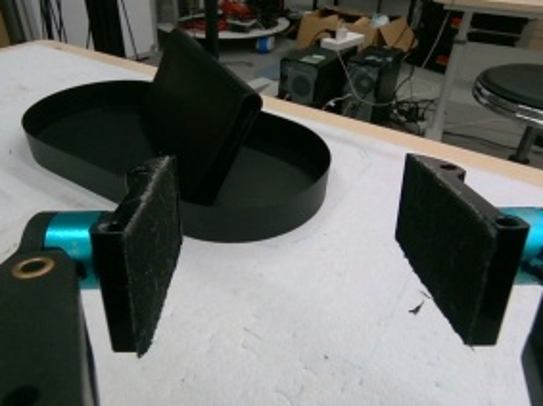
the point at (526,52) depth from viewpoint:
155.8 cm
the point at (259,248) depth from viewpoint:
28.2 cm
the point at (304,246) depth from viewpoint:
28.7 cm
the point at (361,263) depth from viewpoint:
27.6 cm
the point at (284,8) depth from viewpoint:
341.3 cm
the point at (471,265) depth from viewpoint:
8.3 cm
